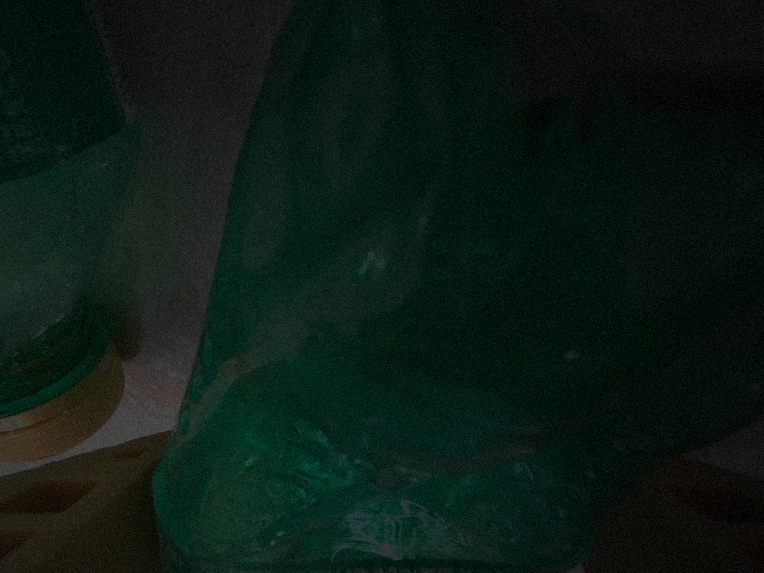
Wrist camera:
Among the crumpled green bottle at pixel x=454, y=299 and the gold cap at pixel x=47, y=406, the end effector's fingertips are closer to the crumpled green bottle.
